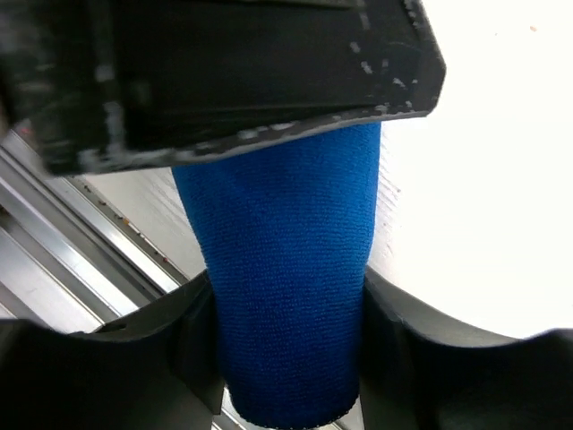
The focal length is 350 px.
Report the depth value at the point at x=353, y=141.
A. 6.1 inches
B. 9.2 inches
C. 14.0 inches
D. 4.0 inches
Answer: D
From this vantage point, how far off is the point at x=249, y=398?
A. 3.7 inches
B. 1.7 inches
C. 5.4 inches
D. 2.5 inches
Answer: A
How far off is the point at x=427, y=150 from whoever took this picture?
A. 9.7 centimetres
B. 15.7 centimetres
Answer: B
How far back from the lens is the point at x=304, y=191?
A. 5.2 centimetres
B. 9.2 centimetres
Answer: B
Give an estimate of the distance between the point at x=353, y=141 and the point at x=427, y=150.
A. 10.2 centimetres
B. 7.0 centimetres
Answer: B
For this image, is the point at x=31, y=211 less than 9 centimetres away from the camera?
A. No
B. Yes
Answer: A
